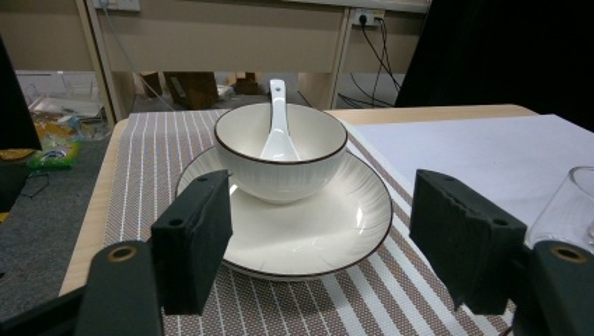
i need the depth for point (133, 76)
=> around 1.94 meters
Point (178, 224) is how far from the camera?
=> around 0.07 meters
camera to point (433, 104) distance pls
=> around 1.64 meters
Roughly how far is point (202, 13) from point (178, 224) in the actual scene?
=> around 1.57 meters
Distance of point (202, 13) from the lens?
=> around 1.39 meters
